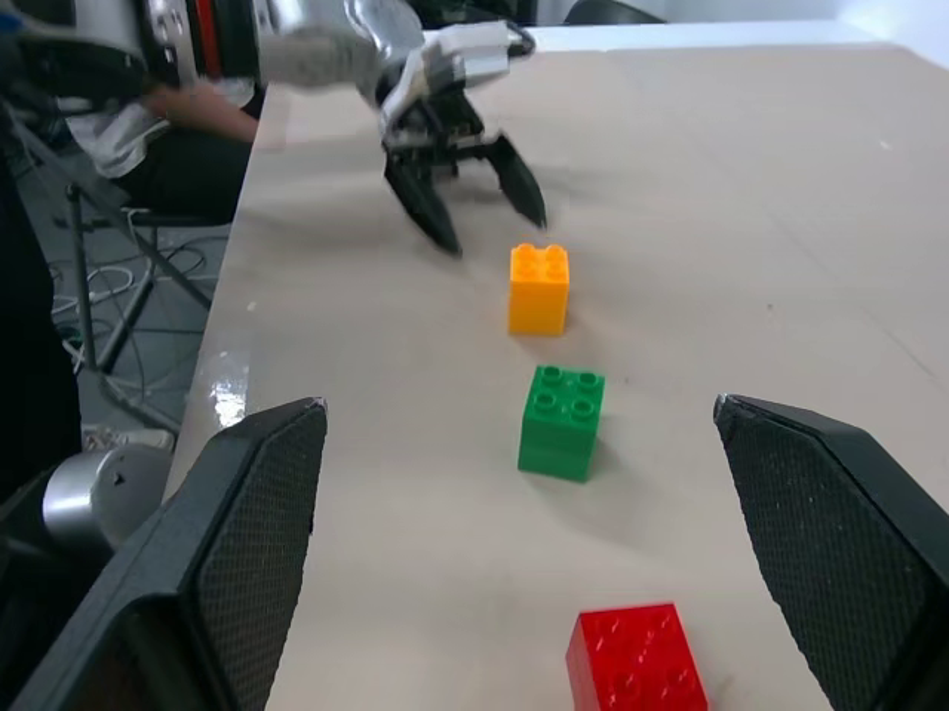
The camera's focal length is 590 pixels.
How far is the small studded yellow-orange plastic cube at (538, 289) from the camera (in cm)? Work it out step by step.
Actual size ≈ 4.6 cm
Edges: (537, 333), (540, 247)
Size in the image = √((540 − 537)² + (333 − 247)²) = 86 px
Depth = focal length × actual size / size in the image = 590 × 4.6 / 86 = 31.6 cm
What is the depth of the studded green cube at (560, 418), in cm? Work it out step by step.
Actual size ≈ 4.5 cm
Edges: (551, 475), (569, 371)
Size in the image = √((569 − 551)² + (475 − 371)²) = 106 px
Depth = focal length × actual size / size in the image = 590 × 4.5 / 106 = 25.0 cm
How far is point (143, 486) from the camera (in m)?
0.380
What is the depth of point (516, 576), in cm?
22.3
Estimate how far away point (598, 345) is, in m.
0.318
